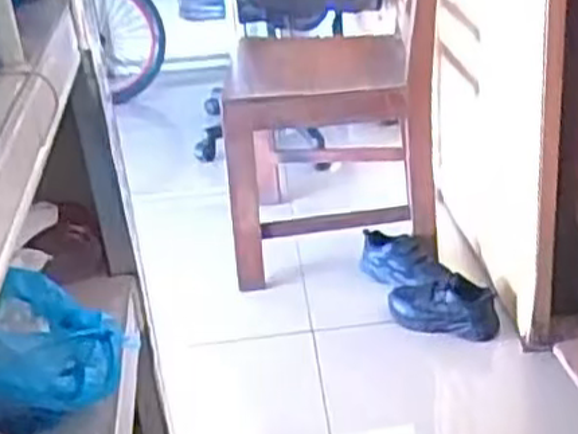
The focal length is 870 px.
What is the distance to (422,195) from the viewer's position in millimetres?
1916

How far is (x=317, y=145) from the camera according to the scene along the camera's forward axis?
2.259 m

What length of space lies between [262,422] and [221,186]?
80.2 centimetres

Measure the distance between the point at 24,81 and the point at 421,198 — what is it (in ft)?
4.079

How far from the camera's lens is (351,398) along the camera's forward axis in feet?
5.598

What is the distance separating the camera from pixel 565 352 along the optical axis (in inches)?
62.80

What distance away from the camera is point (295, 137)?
2.187 meters

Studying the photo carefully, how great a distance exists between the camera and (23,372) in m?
0.922

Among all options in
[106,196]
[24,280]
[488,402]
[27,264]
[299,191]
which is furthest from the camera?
[299,191]

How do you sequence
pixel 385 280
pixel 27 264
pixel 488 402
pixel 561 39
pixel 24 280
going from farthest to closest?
pixel 385 280
pixel 488 402
pixel 561 39
pixel 27 264
pixel 24 280

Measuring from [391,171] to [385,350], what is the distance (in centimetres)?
98.4

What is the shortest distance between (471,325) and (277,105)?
580mm

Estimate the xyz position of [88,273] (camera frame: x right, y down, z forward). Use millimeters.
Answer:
(-277, 79, 1236)

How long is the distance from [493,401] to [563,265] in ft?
0.992

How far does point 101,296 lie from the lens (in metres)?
1.202

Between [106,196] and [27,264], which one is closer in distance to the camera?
[27,264]

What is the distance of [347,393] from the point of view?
1.704m

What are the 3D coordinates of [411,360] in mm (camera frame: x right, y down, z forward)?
(242, 283, 1698)

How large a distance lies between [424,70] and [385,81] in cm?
13.9

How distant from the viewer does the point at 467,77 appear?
2020 millimetres

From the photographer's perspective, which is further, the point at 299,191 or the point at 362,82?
the point at 299,191

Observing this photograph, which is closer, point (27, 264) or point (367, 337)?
point (27, 264)

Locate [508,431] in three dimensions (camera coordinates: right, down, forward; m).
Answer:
(0.429, 0.420, 1.672)
